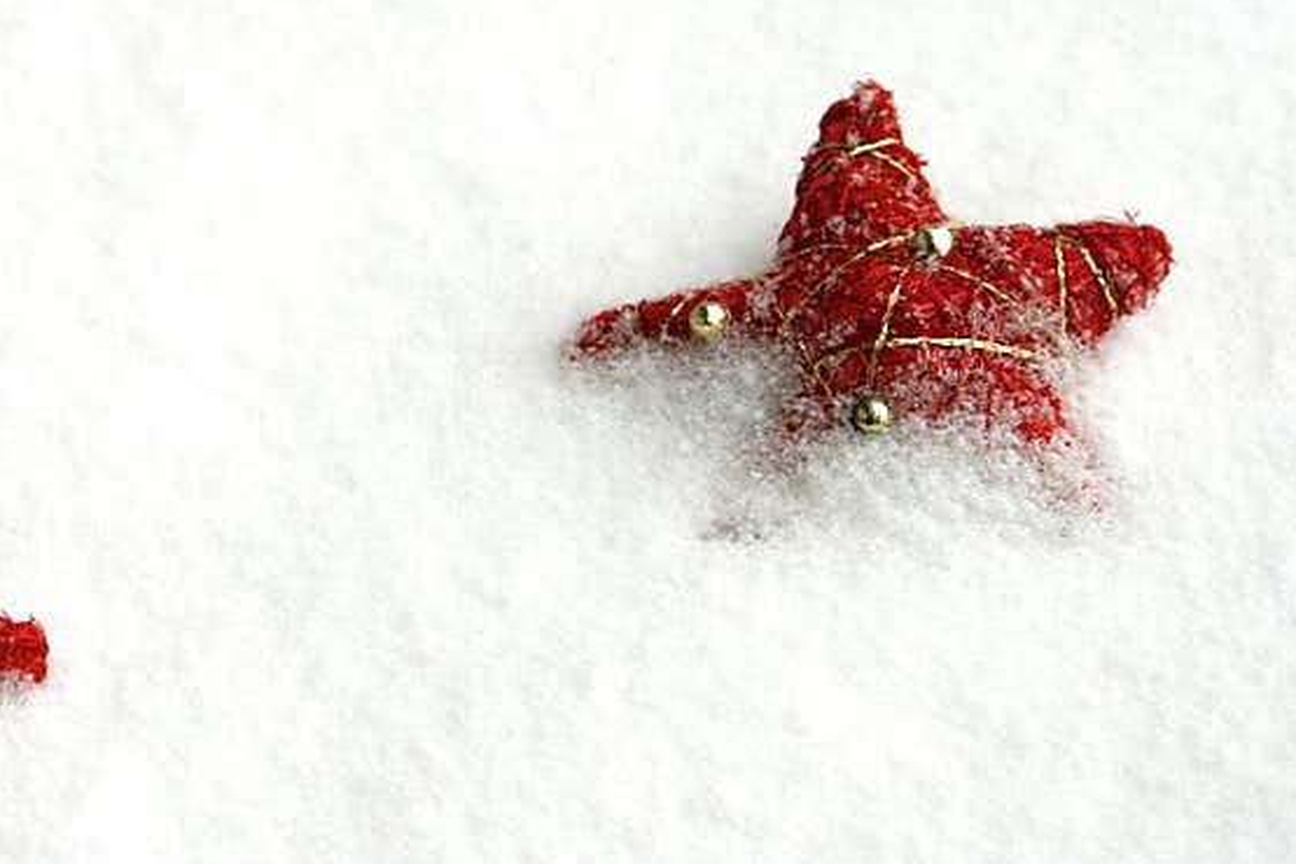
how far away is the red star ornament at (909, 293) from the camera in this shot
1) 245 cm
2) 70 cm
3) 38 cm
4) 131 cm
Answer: 3
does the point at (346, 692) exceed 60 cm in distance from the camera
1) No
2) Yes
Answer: 1
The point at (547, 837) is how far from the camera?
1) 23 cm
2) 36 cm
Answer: 2
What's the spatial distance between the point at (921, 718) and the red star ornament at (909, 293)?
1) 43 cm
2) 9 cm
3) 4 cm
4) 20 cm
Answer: 3
